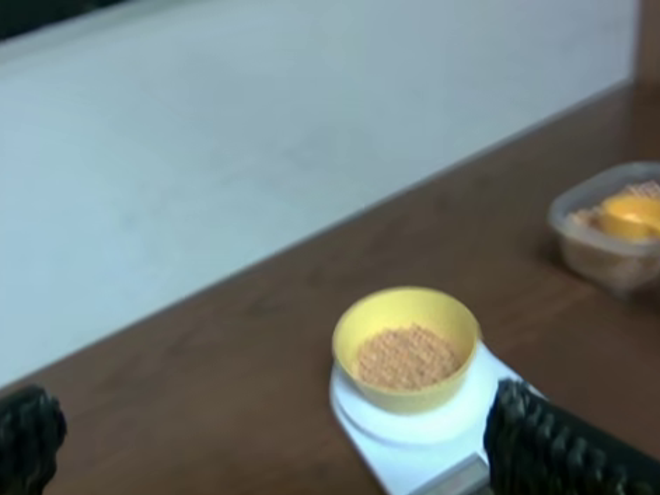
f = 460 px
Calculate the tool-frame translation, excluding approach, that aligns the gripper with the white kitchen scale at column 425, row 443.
right by 4.6 inches, down by 8.6 inches

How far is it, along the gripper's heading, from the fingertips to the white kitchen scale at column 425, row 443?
7.2 inches

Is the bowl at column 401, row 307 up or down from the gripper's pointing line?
down

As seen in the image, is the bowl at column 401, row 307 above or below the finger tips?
above

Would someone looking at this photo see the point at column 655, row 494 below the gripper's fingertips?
yes

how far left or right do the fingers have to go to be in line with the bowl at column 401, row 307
right by 4.6 inches

